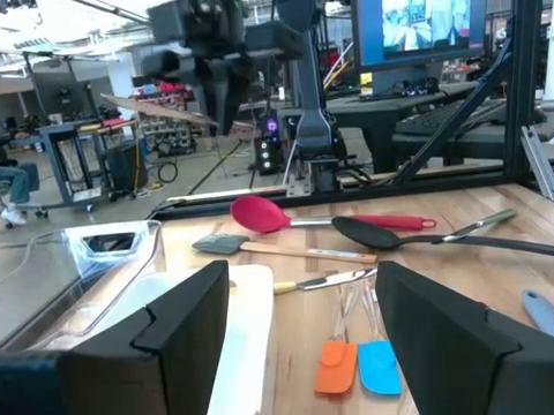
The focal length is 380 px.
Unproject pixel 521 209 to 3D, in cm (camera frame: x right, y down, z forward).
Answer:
(29.9, 0.2, 46.0)

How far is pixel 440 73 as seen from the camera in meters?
1.109

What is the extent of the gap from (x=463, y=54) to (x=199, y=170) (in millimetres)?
2768

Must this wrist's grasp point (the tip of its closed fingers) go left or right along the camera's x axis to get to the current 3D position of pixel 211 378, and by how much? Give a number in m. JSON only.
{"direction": "left", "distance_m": 0.023}

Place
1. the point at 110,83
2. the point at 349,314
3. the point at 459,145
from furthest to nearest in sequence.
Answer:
the point at 110,83, the point at 459,145, the point at 349,314

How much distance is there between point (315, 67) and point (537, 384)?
666 millimetres

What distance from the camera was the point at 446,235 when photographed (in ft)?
1.339

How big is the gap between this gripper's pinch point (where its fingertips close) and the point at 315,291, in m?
0.269

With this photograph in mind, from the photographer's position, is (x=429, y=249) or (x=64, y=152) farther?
(x=64, y=152)

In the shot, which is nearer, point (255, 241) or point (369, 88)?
point (255, 241)

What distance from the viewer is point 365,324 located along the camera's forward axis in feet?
1.038

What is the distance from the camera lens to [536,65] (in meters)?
0.579

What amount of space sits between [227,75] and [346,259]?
23.6 cm

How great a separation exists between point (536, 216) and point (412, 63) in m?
0.716

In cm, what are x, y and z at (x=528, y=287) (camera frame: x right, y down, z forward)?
(22.2, 7.1, 33.2)

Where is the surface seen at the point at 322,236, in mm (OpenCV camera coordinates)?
(56, 37, 464)

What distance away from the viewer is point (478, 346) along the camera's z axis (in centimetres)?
6.3

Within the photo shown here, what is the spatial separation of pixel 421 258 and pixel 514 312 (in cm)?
10.3

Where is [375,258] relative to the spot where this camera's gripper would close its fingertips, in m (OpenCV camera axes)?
(0.098, 0.035, 0.293)

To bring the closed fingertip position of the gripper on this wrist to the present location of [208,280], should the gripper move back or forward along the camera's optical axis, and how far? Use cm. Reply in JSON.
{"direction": "back", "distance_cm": 2.1}

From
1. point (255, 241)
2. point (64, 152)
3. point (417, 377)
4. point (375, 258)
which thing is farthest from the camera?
point (64, 152)

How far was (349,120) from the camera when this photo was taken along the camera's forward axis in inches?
40.79

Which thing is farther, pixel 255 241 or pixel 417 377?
pixel 255 241

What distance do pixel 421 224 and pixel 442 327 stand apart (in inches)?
15.74

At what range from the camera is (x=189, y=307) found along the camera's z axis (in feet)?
0.244

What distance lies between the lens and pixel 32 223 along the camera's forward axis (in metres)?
2.833

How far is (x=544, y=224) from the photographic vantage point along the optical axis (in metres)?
0.421
